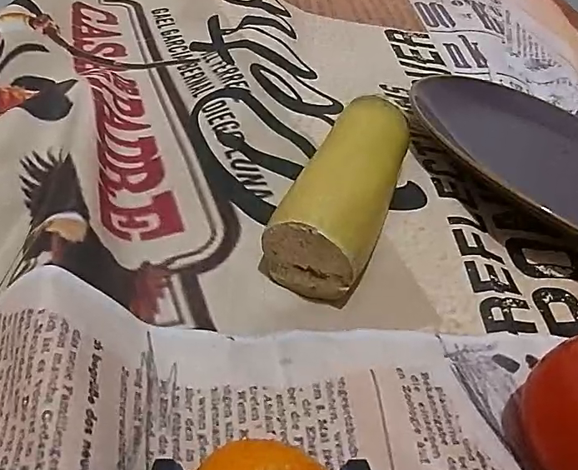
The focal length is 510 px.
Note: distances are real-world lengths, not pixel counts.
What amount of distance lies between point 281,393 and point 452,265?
91 millimetres

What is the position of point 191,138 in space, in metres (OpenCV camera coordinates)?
(-0.045, -0.047, 0.239)

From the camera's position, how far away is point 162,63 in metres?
0.313

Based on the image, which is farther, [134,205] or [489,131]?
[489,131]

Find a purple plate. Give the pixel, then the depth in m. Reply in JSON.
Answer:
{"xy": [555, 167], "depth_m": 0.276}

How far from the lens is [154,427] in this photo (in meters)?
0.125

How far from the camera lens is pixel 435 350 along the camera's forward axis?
0.165 metres

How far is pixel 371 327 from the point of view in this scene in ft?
0.558

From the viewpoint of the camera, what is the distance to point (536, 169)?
0.267 metres

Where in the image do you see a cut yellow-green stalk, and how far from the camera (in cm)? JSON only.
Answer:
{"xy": [338, 208], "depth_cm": 17.3}

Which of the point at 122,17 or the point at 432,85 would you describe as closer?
the point at 432,85

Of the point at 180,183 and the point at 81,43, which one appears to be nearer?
the point at 180,183

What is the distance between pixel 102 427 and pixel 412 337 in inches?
4.14

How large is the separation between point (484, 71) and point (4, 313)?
0.382m

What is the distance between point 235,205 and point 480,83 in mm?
215

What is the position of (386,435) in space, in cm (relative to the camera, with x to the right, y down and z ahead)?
(2.9, 5.7, 13.9)

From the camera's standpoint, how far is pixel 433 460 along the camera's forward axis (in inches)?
5.21

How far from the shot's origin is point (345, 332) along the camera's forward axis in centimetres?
16.7

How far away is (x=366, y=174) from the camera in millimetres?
193
